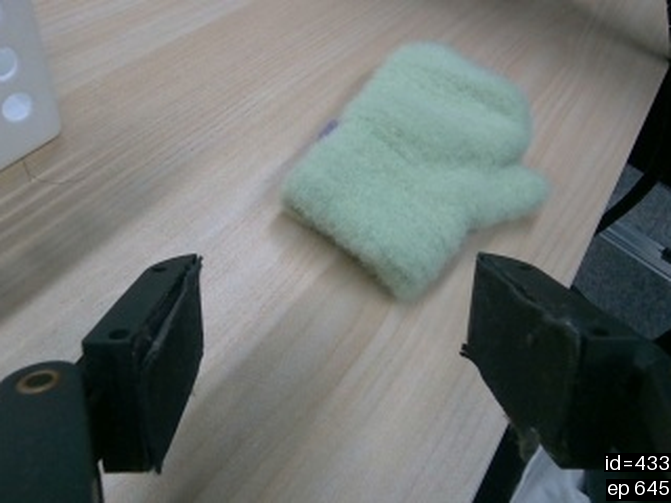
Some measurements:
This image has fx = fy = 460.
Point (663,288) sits 114.7cm from the camera.
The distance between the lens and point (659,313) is 110.2cm.
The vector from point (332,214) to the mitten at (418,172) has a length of 3.9cm.
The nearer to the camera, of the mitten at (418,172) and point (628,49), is the mitten at (418,172).
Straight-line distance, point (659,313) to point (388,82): 119.1cm.
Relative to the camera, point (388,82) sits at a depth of 18.2cm.
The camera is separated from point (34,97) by 12.9cm.
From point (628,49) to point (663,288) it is 106.2cm.
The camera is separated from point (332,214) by 15.5cm.
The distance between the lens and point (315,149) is 16.1cm.
